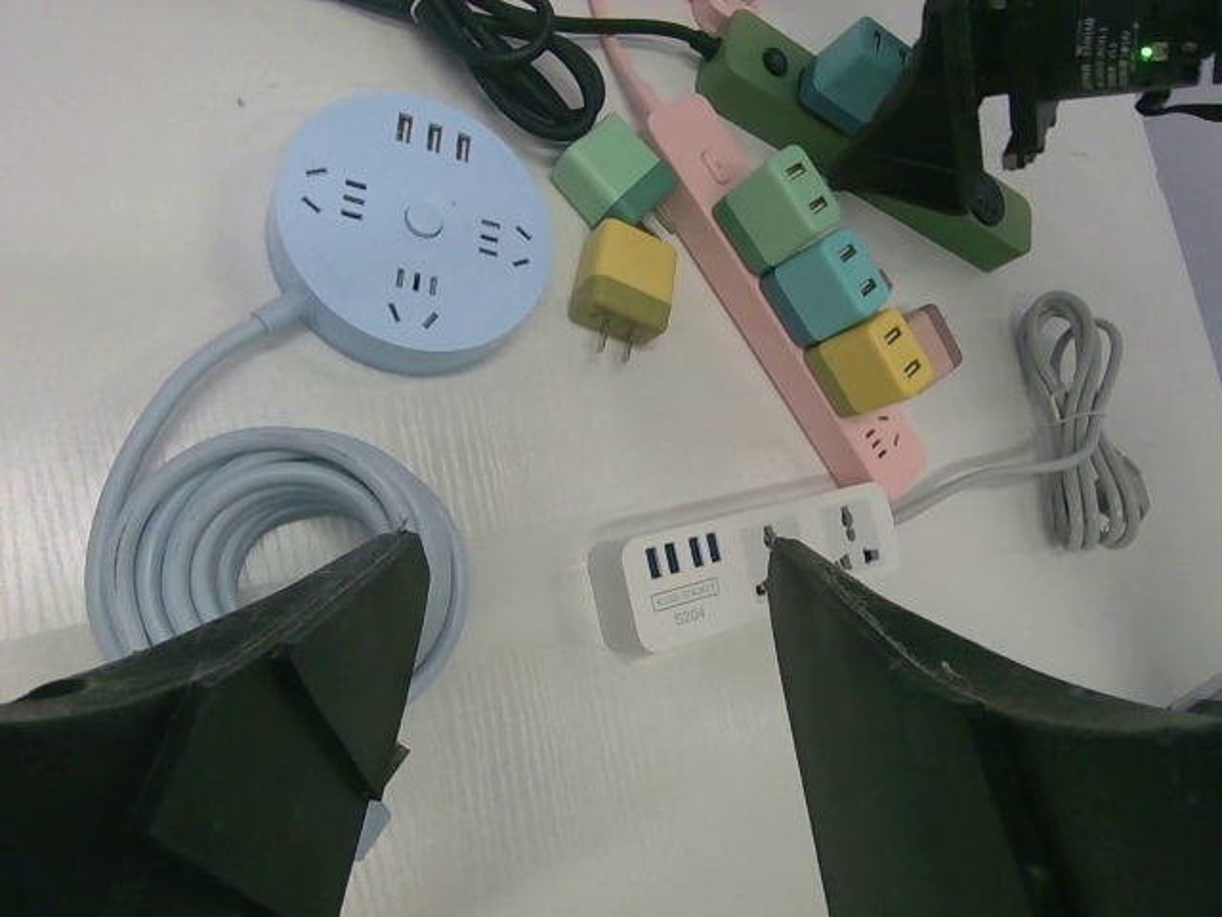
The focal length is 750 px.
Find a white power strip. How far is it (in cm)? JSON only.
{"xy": [673, 583], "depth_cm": 31.1}
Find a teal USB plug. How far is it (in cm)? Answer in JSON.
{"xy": [608, 172], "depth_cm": 33.7}
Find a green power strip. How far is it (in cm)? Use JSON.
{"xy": [749, 81], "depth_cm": 38.7}
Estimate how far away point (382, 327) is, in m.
0.274
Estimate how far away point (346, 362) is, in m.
0.293
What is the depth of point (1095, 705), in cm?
6.8
